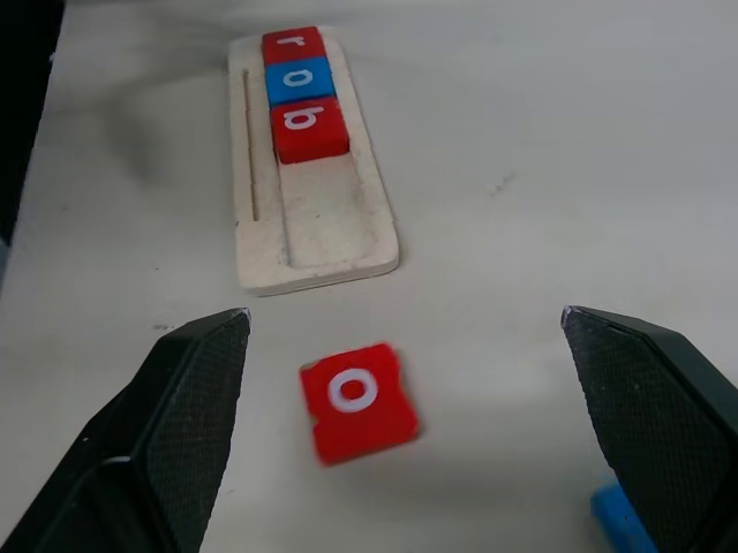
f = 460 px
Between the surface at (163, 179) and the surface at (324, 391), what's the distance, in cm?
12.6 cm
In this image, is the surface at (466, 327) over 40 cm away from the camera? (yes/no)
no
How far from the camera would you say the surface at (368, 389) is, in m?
0.139 m
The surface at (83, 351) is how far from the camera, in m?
0.158 m
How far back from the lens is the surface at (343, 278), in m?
0.168 m
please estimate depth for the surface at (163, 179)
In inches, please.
7.9 in
